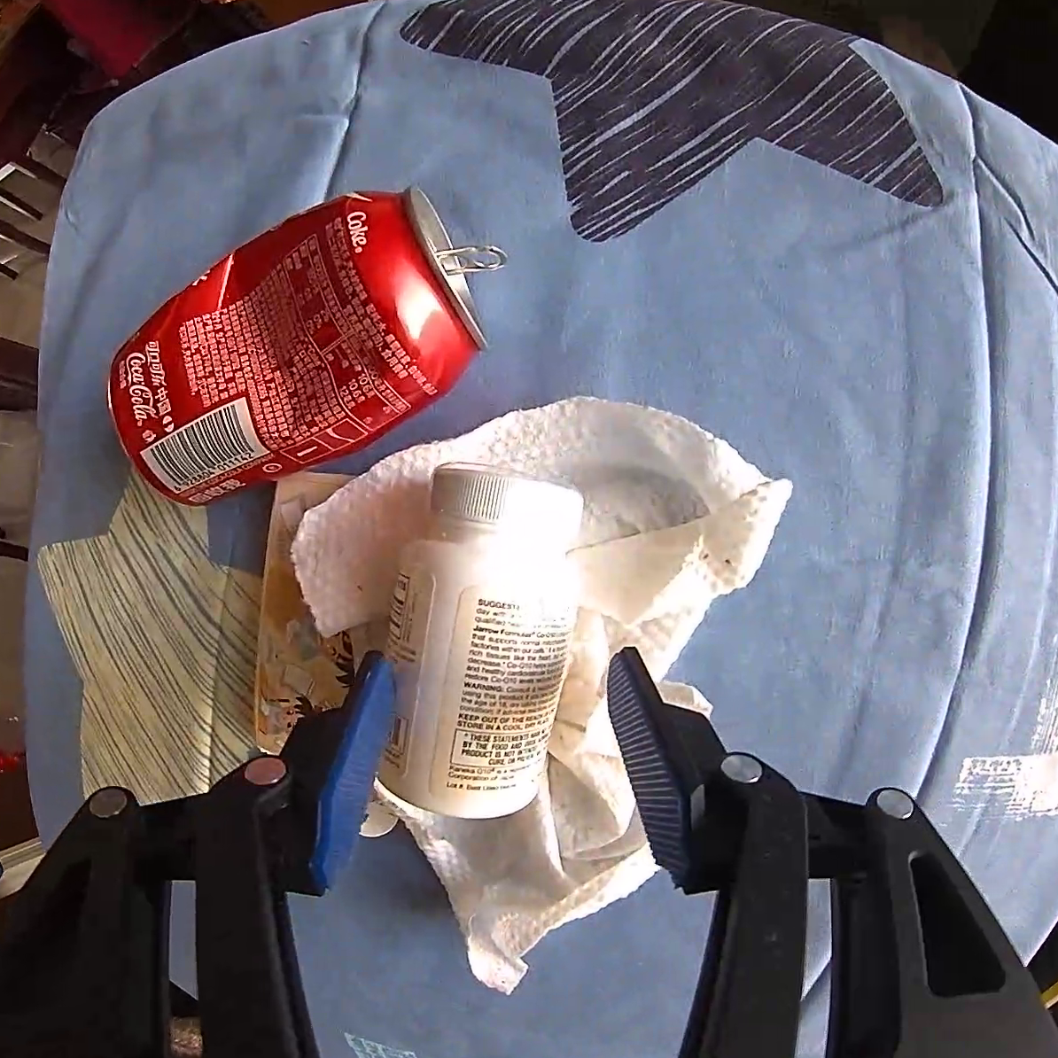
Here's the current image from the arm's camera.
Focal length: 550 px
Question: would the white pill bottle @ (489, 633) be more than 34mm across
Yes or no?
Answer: Yes.

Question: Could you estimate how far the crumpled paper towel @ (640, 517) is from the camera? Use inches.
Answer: Approx. 5.7in.

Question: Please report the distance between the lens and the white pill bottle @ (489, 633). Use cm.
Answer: Approx. 11.7cm.

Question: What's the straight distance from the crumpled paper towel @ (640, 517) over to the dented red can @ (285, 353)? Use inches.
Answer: Approx. 4.1in.

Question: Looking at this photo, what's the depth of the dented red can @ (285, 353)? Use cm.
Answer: Approx. 13.2cm.

